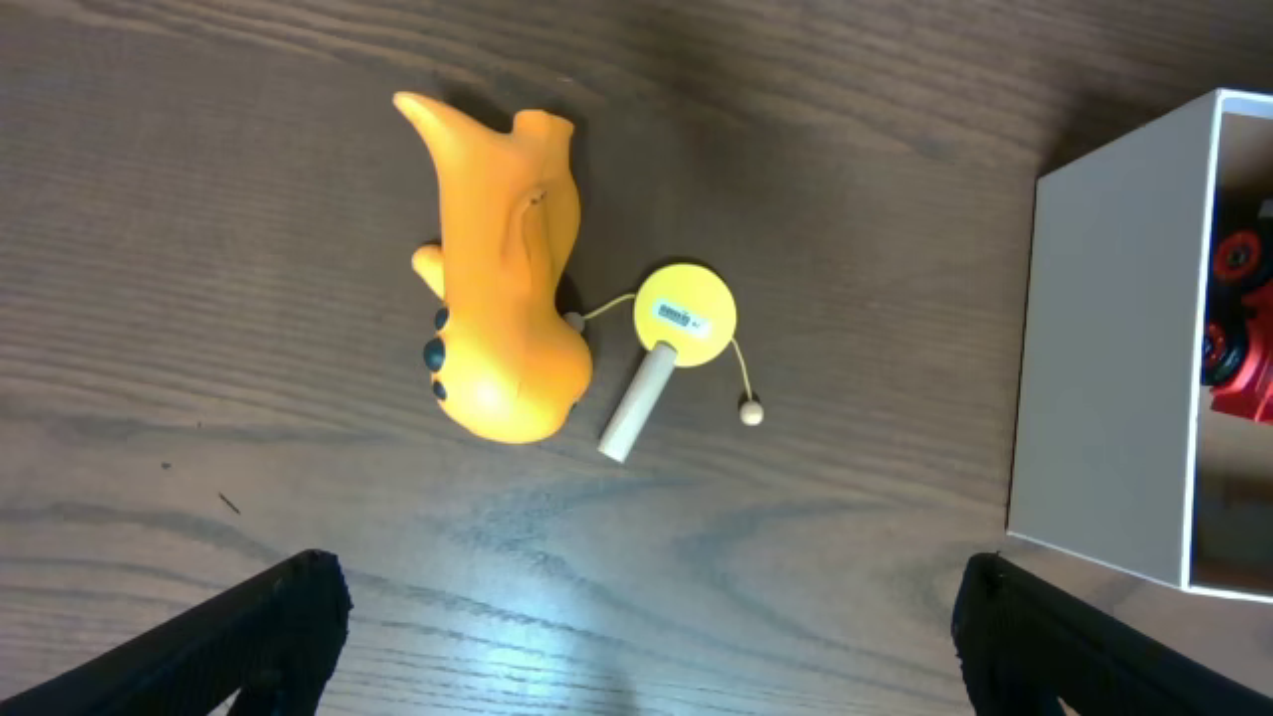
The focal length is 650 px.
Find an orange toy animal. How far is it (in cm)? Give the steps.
Position in the image: (506, 355)
Endpoints: (484, 126), (514, 442)
Apparent size = sqrt((514 - 484)^2 + (442 - 126)^2) = 317 px
True size ≈ 13.1 cm
Distance from the camera = focal length * true size / apparent size = 650 * 13.1 / 317 = 26.9 cm
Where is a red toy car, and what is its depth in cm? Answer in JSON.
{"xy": [1240, 289], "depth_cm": 28.2}
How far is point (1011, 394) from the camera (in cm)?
33.0
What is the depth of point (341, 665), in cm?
30.3
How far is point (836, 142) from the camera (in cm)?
33.3
